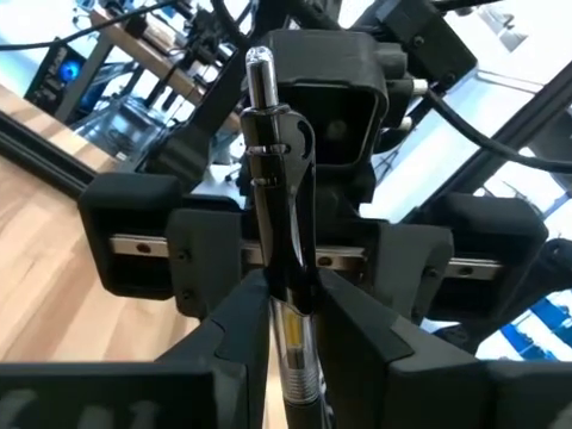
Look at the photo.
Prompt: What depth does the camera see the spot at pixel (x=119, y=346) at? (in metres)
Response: 0.407 metres

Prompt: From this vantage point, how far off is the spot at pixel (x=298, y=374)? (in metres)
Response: 0.110 metres

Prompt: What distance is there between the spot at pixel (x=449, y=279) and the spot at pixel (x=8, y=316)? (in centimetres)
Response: 37.7 centimetres

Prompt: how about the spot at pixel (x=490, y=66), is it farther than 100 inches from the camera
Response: yep

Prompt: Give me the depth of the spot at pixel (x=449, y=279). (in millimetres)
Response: 179 millimetres

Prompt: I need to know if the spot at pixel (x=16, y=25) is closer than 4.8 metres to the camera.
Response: yep

